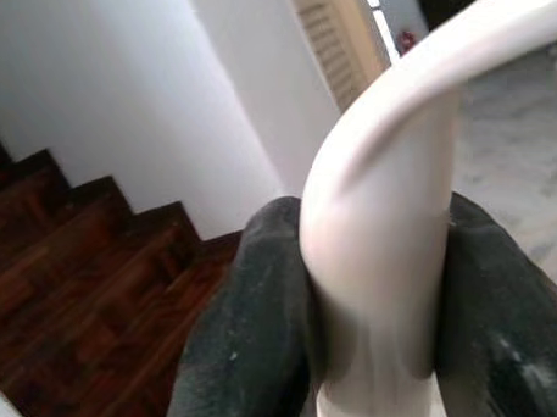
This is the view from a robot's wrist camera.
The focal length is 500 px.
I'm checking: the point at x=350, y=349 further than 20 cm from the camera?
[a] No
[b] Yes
[a] No
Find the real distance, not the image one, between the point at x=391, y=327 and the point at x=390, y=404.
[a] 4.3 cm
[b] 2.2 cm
[b] 2.2 cm
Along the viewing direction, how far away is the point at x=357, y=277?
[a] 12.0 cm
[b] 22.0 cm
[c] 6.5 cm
[c] 6.5 cm
